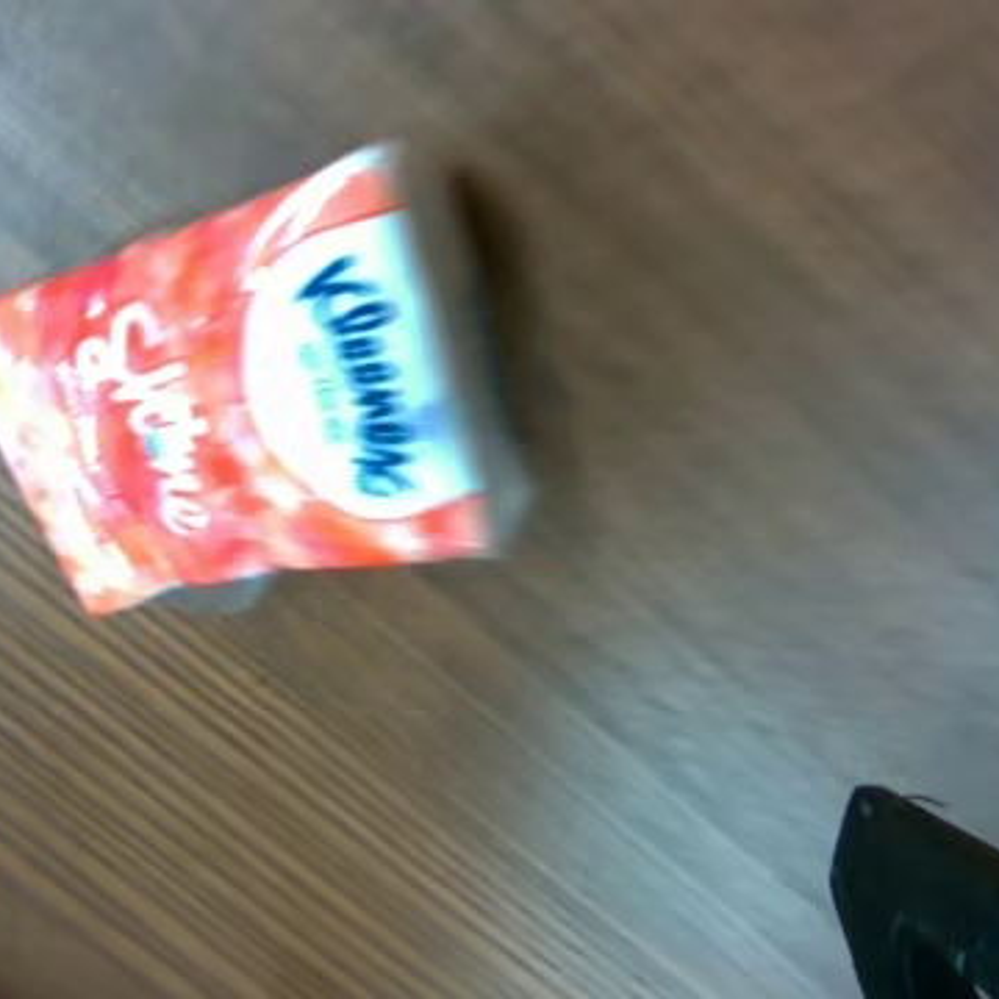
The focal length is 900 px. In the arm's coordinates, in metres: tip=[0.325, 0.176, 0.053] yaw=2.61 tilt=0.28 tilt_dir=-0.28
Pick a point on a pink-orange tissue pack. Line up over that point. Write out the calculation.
Pink-orange tissue pack: at (234, 400)
Spot straight below the gripper: (507, 528)
Offset right in the image ≈ -0.032 m
Offset up in the image ≈ 0.032 m
Image right, in the arm's axes = (cos(yaw), sin(yaw)) = (cos(2.61), sin(2.61)) = (-0.862, 0.507)
Image up, in the arm's axes = (-sin(yaw), cos(yaw)) = (-0.507, -0.862)
Move = offset right · image right + offset up · image up = -0.032 · (-0.862, 0.507) + 0.032 · (-0.507, -0.862) = (0.011, -0.044) m
Goal = tip + move = (0.325, 0.176) + (0.011, -0.044) = (0.336, 0.132) m
Distance to move = √(0.011² + (-0.044)²) = 0.045 m
Lined up before the move (within 0.02 m)? 0.045 ≥ 0.02, so no
